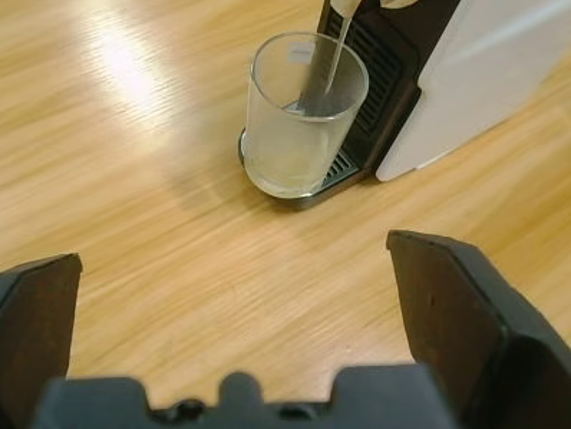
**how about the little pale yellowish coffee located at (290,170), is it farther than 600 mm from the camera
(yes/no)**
No.

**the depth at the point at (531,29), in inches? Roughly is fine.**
12

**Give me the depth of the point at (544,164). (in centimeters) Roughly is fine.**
43

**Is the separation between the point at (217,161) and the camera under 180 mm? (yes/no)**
No.

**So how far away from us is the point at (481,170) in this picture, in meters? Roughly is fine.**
0.41

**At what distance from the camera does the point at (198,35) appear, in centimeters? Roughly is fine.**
45

